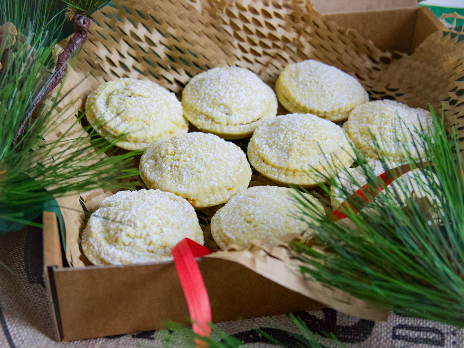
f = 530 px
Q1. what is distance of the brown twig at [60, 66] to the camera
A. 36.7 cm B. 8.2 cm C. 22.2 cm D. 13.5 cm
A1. A. 36.7 cm

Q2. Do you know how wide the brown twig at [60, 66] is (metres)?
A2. 0.008 m

